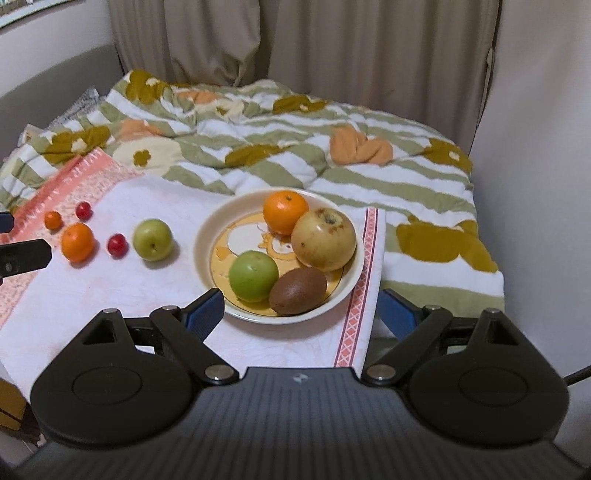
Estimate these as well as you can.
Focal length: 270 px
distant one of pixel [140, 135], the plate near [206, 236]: pixel [140, 135]
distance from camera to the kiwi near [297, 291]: 0.249 metres
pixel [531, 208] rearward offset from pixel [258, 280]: 0.312 metres
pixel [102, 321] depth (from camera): 0.073 metres
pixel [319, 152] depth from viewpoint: 0.798 metres
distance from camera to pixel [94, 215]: 0.378 metres
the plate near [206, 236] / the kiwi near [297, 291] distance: 0.147 metres
